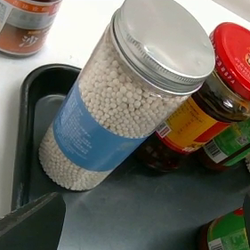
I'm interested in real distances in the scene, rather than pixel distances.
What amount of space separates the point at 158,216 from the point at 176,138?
0.07 metres

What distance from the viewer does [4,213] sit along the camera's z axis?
0.803 feet

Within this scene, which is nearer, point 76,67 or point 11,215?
point 11,215

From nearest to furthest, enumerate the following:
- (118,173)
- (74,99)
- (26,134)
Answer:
(74,99) < (26,134) < (118,173)

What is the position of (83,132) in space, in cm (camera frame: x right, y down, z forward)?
(-2.5, 0.5, 21.8)

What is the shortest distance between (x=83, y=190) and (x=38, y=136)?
0.06 m

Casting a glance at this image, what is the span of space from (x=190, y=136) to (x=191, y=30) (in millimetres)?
103

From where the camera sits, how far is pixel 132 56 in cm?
16.9

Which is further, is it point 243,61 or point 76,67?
point 76,67

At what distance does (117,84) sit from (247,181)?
0.853ft

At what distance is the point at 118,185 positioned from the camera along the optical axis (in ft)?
0.98

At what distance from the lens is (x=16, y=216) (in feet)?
0.38

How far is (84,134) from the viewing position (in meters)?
0.22

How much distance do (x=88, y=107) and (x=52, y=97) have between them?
0.12 m

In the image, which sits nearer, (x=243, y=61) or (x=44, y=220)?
(x=44, y=220)

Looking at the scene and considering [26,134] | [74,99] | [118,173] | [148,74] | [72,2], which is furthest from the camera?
[72,2]

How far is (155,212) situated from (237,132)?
0.10m

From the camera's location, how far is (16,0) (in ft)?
0.88

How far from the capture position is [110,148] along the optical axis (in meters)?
0.22

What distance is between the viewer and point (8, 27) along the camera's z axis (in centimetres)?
28.9

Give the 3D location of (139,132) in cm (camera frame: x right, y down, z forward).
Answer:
(0.9, 0.5, 20.9)

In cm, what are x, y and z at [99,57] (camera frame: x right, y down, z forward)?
(-1.3, -3.5, 19.0)

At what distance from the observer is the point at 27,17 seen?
0.28m
